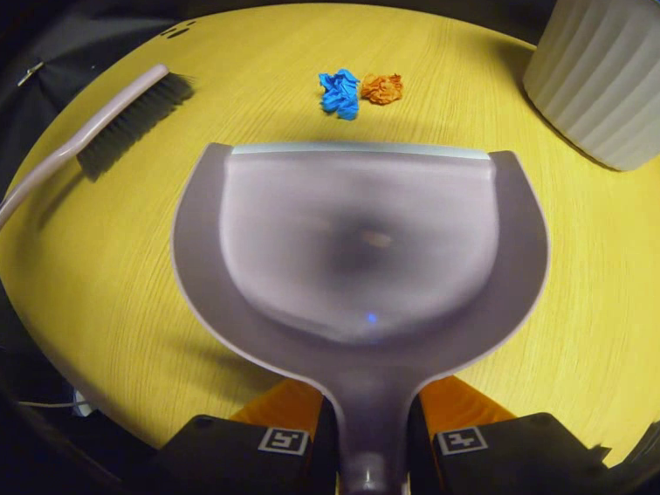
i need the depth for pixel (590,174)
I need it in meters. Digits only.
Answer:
0.177
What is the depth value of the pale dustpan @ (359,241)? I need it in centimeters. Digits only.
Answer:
16.6
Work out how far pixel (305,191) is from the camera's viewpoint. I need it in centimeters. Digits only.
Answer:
17.6
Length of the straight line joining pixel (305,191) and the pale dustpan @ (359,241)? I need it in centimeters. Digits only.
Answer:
5.1
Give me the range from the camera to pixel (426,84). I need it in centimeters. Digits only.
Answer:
22.2
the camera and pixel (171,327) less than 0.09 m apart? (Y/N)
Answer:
N
